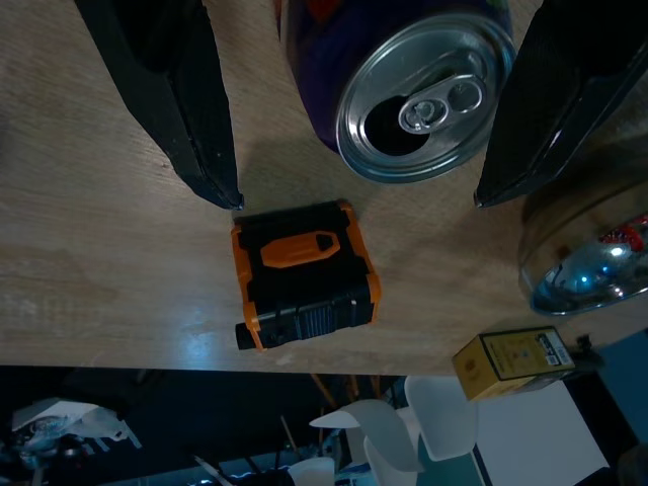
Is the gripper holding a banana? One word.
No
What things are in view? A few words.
Drink can, black-and-orange device, clear container, small box, white chairs
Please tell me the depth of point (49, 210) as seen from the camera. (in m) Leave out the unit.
0.237
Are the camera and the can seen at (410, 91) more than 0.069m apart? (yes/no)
yes
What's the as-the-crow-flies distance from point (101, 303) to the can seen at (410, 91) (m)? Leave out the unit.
0.300
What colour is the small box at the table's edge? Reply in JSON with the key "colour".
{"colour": "yellow"}
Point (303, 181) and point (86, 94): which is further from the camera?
point (303, 181)
